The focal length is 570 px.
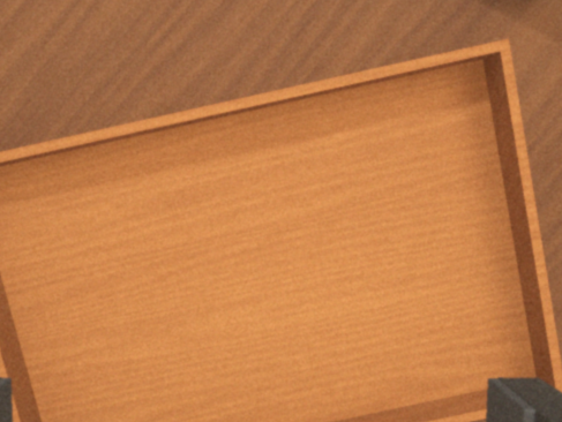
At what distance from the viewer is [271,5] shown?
0.242 m

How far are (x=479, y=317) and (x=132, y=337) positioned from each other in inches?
6.04

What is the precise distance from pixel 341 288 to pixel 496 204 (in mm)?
76

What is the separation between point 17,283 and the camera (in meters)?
0.244

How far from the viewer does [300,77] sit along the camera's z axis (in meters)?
0.245

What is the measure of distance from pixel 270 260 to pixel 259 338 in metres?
0.035

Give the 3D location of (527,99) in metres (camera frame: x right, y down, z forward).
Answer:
(0.105, -0.047, 0.249)

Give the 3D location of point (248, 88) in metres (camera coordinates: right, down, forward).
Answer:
(-0.014, -0.052, 0.244)

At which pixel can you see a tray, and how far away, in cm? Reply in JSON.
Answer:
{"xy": [267, 262], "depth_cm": 24.8}

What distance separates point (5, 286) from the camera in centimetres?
24.4

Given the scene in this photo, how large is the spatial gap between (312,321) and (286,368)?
0.024 meters

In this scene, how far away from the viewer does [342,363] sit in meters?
0.252

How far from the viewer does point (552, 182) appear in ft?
0.828

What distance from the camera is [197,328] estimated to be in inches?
9.79

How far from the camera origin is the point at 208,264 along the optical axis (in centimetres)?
24.7
